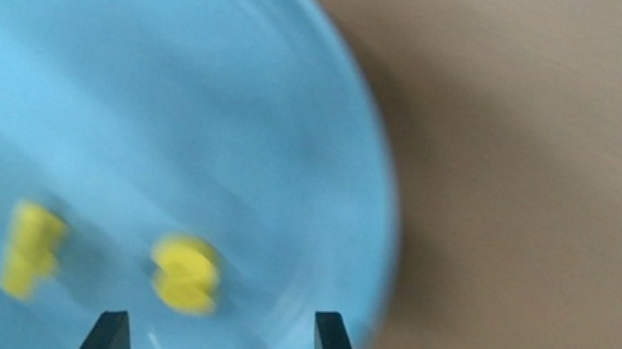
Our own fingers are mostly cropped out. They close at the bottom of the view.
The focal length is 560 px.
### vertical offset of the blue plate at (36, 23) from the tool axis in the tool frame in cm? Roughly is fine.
9 up

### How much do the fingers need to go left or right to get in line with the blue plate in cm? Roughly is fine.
6 to the left

